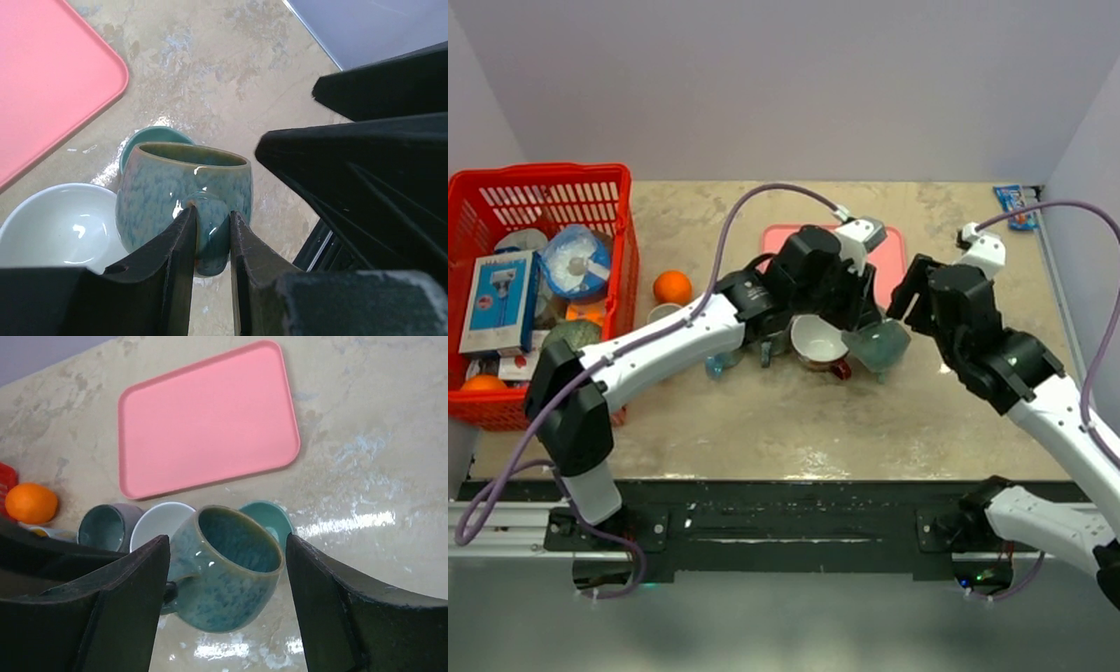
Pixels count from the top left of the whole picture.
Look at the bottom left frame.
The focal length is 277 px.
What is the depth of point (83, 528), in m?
0.385
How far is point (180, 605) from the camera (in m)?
0.201
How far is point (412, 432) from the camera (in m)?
0.358
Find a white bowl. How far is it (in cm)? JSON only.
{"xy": [157, 521], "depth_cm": 37.6}
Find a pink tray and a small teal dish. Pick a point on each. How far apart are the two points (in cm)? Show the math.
Pink tray: at (210, 420), depth ≈ 45.1 cm
Small teal dish: at (276, 519), depth ≈ 35.1 cm
Difference across the image ≈ 18.3 cm
Depth difference = 45.1 − 35.1 = 10.0 cm
Distance = √(difference across the image² + depth difference²) = √(18.3² + 10.0²) = 20.9 cm
